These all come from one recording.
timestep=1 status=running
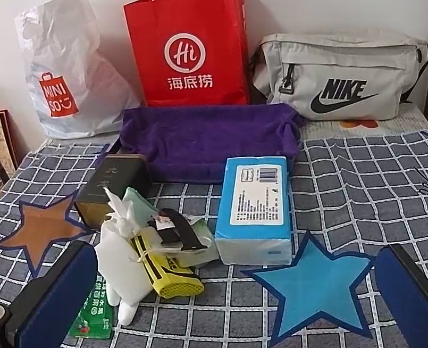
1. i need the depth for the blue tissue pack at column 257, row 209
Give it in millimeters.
It's 405 mm away.
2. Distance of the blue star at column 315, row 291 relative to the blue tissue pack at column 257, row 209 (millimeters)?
My estimate is 125 mm.
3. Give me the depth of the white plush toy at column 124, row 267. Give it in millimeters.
Estimated at 357 mm.
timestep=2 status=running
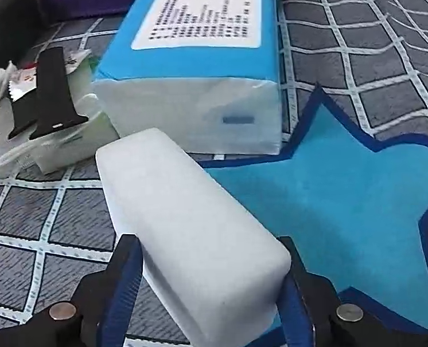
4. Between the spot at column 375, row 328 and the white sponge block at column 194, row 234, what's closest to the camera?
That would be the spot at column 375, row 328.
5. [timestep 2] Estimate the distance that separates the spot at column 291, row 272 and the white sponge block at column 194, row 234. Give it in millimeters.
It's about 31 mm.
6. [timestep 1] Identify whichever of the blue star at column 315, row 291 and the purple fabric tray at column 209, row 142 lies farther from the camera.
The purple fabric tray is deeper.
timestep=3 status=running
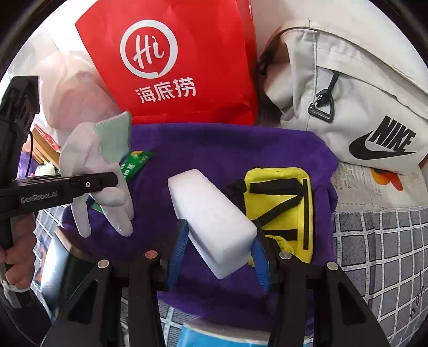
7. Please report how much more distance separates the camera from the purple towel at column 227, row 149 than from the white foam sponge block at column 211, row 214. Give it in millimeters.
108 mm behind.
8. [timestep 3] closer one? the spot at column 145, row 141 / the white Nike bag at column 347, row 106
The white Nike bag at column 347, row 106 is in front.
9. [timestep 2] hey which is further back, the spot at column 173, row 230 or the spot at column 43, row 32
It's the spot at column 43, row 32.
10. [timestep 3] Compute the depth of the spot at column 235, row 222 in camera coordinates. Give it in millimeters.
Estimated at 102 mm.
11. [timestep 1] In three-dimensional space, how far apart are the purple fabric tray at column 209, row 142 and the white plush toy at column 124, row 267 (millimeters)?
Straight line: 339 mm.
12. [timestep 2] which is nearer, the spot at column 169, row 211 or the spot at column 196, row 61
The spot at column 169, row 211 is in front.
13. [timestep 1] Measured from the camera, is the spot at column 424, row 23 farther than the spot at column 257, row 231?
Yes.
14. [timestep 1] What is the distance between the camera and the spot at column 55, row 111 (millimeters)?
The depth is 659 mm.
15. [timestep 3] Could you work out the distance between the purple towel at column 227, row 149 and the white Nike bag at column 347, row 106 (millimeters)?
Best guess: 166 mm.
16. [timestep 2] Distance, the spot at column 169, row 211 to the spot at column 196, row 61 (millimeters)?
My estimate is 75 mm.
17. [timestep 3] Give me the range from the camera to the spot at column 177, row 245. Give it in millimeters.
Roughly 86 mm.
